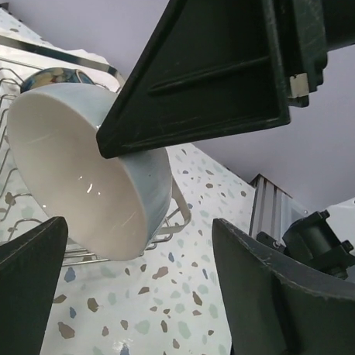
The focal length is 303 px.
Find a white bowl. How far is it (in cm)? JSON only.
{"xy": [82, 183], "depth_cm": 19.1}
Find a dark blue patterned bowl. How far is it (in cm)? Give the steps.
Position in the image: (51, 77)
Edges: (23, 81), (86, 74)
Apparent span = sqrt((86 - 23)**2 + (81 - 74)**2) = 63 px
Real span ~ 8.0 cm
Distance = focal length * real span / apparent span = 303 * 8.0 / 63 = 38.5 cm
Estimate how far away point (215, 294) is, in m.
0.428
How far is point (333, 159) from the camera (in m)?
0.642
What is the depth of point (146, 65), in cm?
12.3
